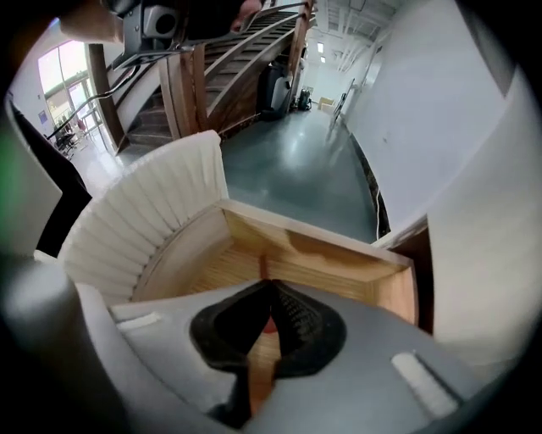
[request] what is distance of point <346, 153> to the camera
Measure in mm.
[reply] 1446 millimeters.
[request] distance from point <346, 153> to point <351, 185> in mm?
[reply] 707 millimeters.
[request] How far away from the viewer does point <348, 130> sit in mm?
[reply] 2189 millimeters.
